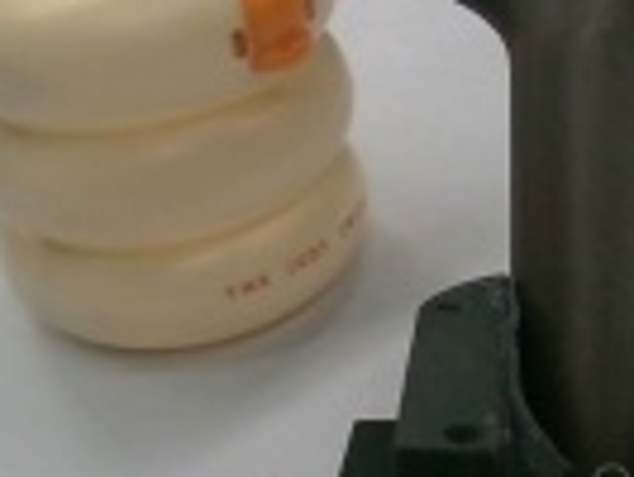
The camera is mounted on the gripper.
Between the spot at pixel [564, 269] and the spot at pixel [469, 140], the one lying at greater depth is the spot at pixel [469, 140].
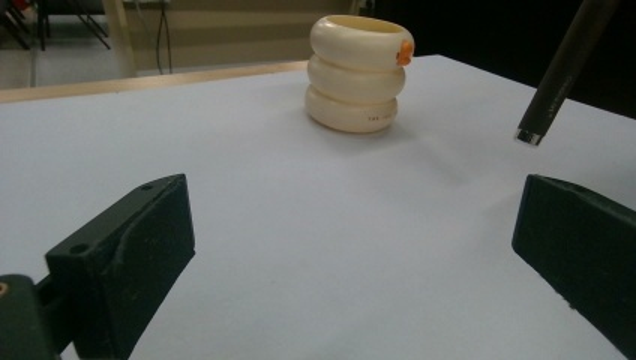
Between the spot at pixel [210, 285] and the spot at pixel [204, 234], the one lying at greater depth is the spot at pixel [204, 234].
